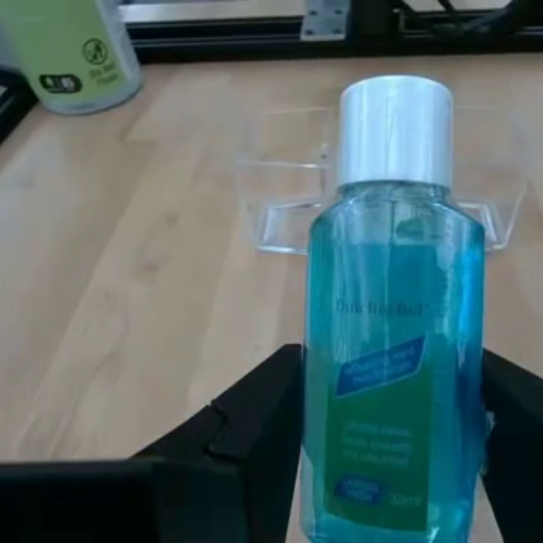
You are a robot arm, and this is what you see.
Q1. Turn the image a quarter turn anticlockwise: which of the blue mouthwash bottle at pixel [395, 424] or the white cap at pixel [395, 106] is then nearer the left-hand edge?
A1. the white cap

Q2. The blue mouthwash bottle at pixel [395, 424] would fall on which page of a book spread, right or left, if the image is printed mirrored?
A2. left

